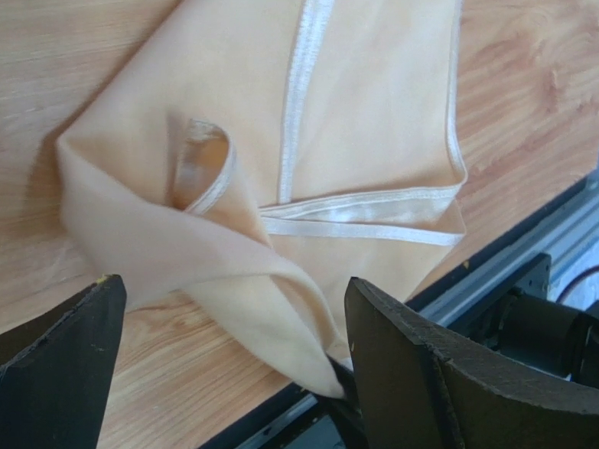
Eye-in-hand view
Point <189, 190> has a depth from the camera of 0.210 m.
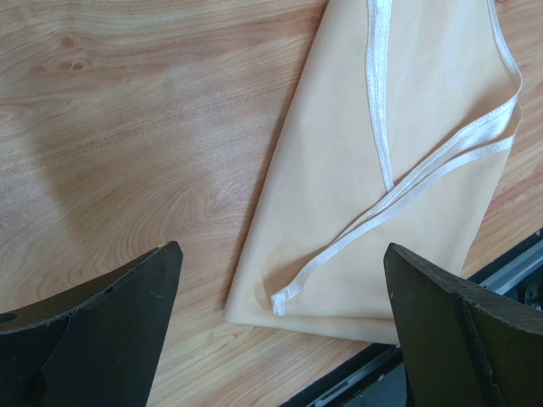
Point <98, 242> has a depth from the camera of 0.205 m.
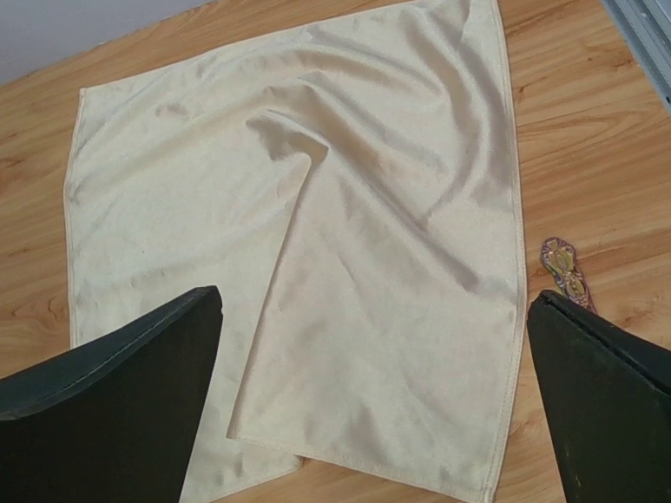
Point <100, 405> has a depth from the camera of 0.090 m.
